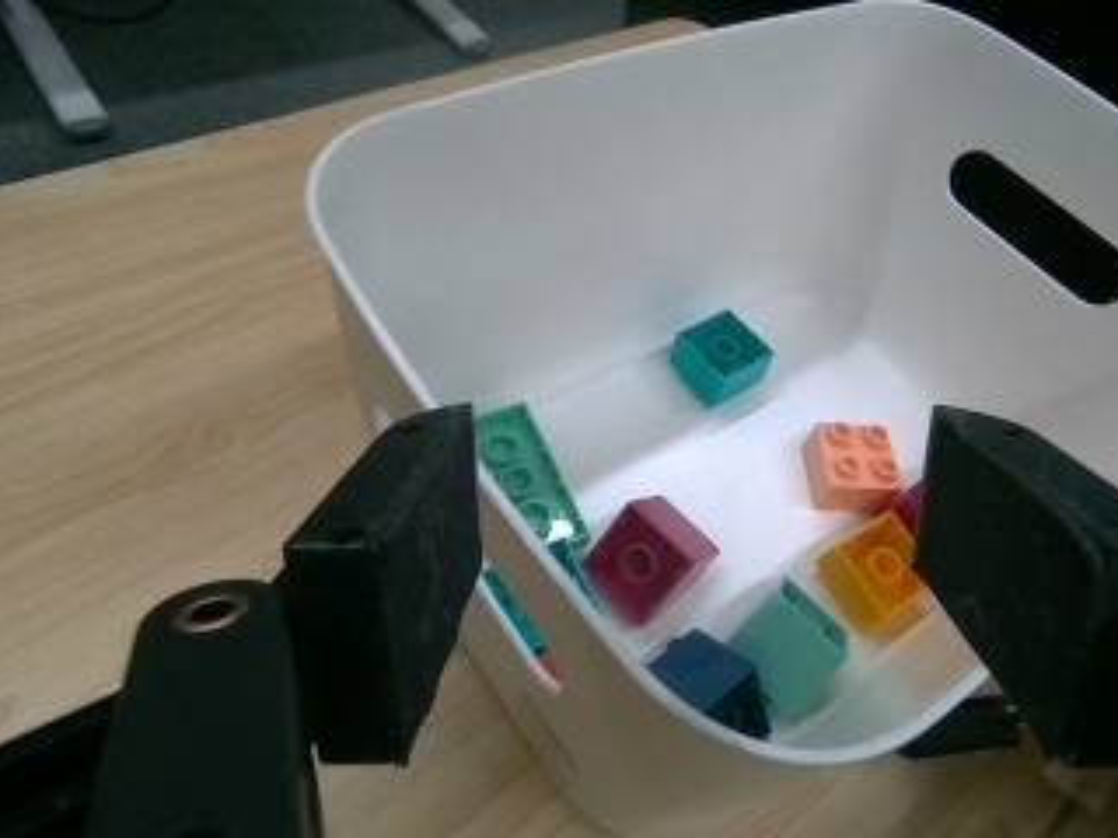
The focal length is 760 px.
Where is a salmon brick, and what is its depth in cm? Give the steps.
Location: (850, 462)
Edges: (805, 467), (899, 467)
Span in pixels = 899 − 805 = 94 px
True span ≈ 3.7 cm
Depth = focal length × true span ÷ span in pixels = 760 × 3.7 ÷ 94 = 29.9 cm
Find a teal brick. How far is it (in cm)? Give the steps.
Location: (721, 354)
Edges: (685, 385), (749, 330)
Span in pixels = √((749 − 685)² + (385 − 330)²) = 84 px
True span ≈ 3.8 cm
Depth = focal length × true span ÷ span in pixels = 760 × 3.8 ÷ 84 = 34.4 cm
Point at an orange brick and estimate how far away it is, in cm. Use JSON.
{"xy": [875, 567], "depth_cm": 28.8}
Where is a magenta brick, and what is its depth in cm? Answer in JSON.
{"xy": [648, 560], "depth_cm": 26.5}
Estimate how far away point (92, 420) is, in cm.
28.6
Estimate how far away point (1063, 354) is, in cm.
30.1
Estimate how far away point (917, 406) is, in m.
0.35
